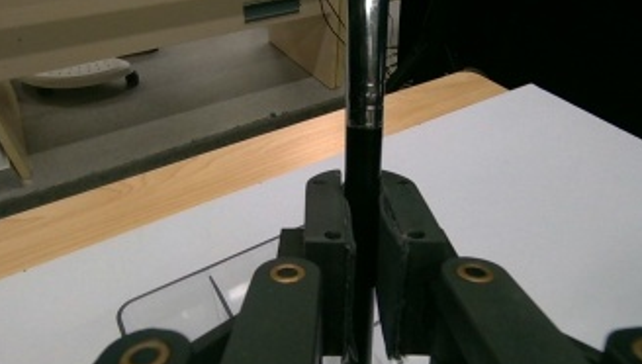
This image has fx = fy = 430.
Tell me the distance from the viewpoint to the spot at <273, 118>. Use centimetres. 160.3 centimetres
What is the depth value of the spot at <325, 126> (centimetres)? 51.2 centimetres
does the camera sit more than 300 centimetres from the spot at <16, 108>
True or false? false
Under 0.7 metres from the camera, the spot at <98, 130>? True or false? false
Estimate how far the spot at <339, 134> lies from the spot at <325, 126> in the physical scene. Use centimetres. 2.3 centimetres
